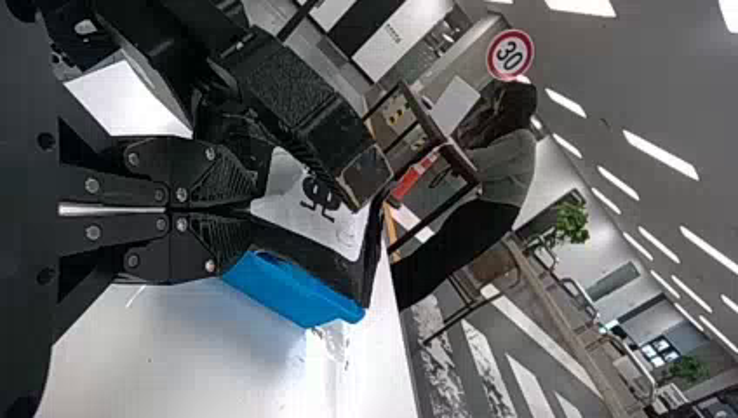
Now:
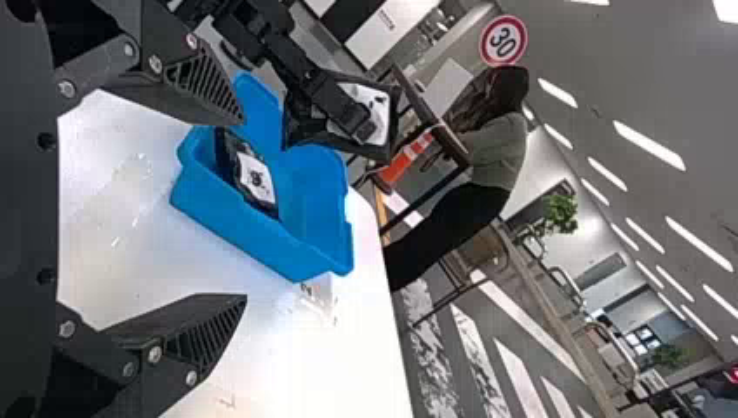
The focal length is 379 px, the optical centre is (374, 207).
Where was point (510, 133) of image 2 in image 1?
[519, 149]
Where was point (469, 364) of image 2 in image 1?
[481, 382]
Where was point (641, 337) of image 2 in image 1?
[658, 348]
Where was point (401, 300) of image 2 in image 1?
[411, 317]
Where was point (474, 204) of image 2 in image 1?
[483, 222]
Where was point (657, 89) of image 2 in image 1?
[667, 99]
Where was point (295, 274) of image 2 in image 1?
[307, 320]
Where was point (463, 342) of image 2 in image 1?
[475, 358]
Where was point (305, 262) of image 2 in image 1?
[317, 311]
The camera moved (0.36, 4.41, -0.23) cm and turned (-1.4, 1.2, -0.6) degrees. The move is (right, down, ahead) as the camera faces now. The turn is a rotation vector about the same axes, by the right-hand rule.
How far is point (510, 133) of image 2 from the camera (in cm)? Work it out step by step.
In image 1: (519, 149)
Lens distortion: small
Without the rotation = (519, 149) rotated by (1.4, -1.2, 0.6) degrees = (511, 141)
Parallax in y = 141 - 133 = 8 px, too small to triangulate
Depth by eye ≈ 182.4 cm
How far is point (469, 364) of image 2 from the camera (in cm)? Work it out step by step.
In image 1: (481, 382)
Lens distortion: small
Without the rotation = (481, 382) rotated by (1.4, -1.2, 0.6) degrees = (470, 371)
Parallax in y = 371 - 364 = 7 px, too small to triangulate
Depth by eye ≈ 262.5 cm
